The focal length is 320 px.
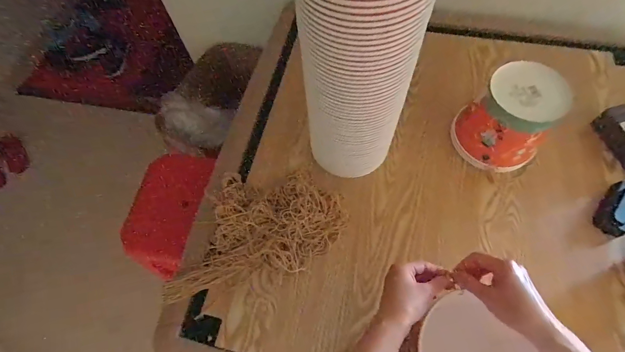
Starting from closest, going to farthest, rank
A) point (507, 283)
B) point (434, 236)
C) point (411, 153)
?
point (507, 283), point (434, 236), point (411, 153)

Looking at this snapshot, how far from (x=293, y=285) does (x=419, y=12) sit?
1.505 ft

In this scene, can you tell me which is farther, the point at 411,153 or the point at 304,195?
the point at 411,153

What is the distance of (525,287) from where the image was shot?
372 millimetres

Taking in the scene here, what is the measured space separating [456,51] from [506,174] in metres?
0.323

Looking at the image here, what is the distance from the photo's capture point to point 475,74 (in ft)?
2.501

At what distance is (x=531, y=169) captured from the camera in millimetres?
632

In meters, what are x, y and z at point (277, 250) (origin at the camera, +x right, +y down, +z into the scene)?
(-0.061, 0.130, 0.560)

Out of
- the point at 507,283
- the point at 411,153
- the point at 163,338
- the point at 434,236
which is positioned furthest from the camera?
the point at 411,153

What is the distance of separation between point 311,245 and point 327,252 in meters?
0.033

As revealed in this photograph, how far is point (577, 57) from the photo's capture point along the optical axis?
2.386 feet

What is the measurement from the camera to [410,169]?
2.143 feet

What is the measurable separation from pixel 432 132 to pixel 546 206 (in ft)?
0.839

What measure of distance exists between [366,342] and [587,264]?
465 millimetres

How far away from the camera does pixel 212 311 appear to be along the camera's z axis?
556 millimetres

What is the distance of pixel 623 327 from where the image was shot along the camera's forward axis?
1.706ft

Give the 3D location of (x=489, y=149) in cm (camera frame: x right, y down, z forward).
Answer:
(32.8, -4.9, 59.4)

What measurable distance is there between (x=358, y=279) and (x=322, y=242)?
9.0 cm

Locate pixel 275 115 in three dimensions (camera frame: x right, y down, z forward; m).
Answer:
(-0.085, -0.137, 0.728)

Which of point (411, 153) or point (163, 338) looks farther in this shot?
point (411, 153)

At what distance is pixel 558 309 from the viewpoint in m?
0.540

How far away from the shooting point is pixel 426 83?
29.57 inches

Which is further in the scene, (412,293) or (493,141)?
(493,141)
